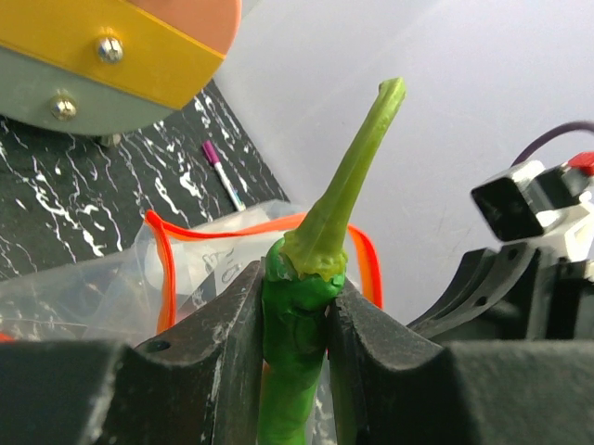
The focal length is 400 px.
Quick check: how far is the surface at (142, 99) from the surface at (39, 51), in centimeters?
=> 9.9 cm
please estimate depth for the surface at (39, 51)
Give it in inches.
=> Depth: 12.2 in.
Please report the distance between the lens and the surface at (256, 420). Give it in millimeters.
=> The camera is 119 mm from the surface at (256, 420).
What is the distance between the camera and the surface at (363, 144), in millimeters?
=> Estimated at 97 mm.
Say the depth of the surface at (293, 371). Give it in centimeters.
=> I'd estimate 11.9 cm.
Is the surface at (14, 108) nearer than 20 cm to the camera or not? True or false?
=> False.
